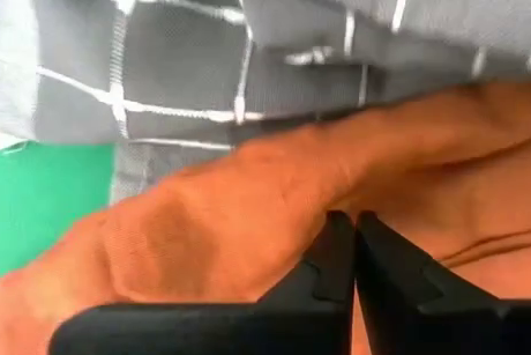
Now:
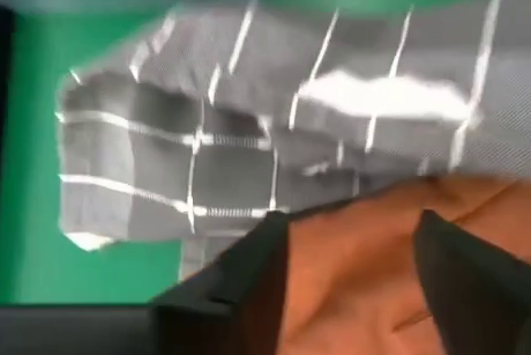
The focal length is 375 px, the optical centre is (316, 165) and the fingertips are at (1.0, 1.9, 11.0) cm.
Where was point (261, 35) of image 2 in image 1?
out of view
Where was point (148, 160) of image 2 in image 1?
[56, 22]
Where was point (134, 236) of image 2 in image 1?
[44, 135]
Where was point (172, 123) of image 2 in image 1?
out of view
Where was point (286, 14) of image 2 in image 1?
out of view
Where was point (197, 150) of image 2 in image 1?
[131, 10]
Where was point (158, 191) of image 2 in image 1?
[75, 74]
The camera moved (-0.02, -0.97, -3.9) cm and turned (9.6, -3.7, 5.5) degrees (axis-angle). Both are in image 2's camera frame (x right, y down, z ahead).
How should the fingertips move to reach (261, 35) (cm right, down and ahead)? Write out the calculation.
Match in image 1: out of view, so can't triangulate
Depth ≈ 12.5 cm
Right of the camera = (x - centre x) × depth / focal length = (261 - 316) × 12.5 / 375 = -1.8 cm
Down from the camera = (y - centre y) × depth / focal length = (35 - 165) × 12.5 / 375 = -4.3 cm
Offset = (right, down, depth) - fingertips = (-1.8, -4.3, 12.5) - (1.0, 1.9, 11.0) = (-2.8, -6.2, 1.5) cm
Is that point where the fingertips would close? no
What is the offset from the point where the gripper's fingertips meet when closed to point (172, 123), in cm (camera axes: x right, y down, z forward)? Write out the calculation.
Match in image 1: out of view, so can't triangulate
Depth ≈ 14.0 cm
Right of the camera = (x - centre x) × depth / focal length = (172 - 316) × 14.0 / 375 = -5.4 cm
Down from the camera = (y - centre y) × depth / focal length = (123 - 165) × 14.0 / 375 = -1.6 cm
Offset = (right, down, depth) - fingertips = (-5.4, -1.6, 14.0) - (1.0, 1.9, 11.0) = (-6.4, -3.5, 3.0) cm
Is that point where the fingertips would close? no
